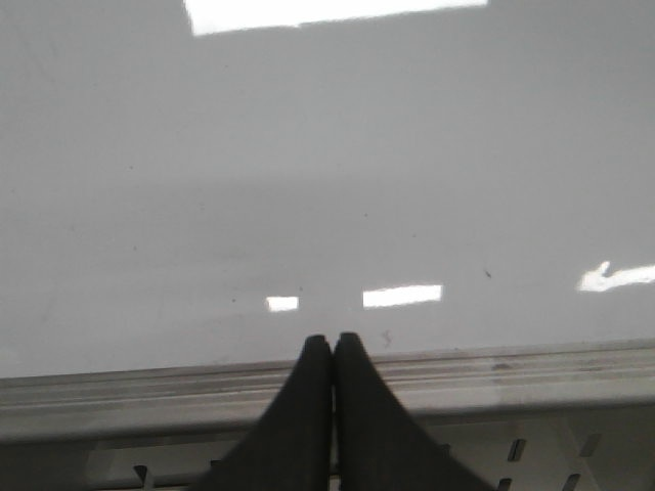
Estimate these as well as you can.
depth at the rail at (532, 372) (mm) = 172
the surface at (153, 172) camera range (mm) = 173
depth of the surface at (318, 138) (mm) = 174
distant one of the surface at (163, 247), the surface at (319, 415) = surface at (163, 247)
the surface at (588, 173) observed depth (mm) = 176
